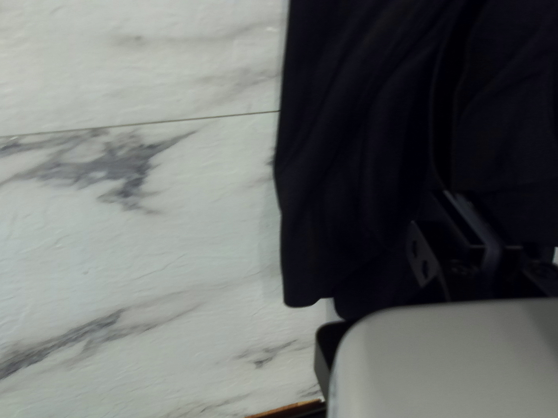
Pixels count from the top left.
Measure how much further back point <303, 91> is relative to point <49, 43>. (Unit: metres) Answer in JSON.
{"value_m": 0.040}
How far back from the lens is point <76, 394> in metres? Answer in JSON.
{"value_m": 0.291}
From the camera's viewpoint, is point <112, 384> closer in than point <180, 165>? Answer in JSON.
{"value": false}
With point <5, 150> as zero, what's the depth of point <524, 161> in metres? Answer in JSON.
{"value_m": 0.059}
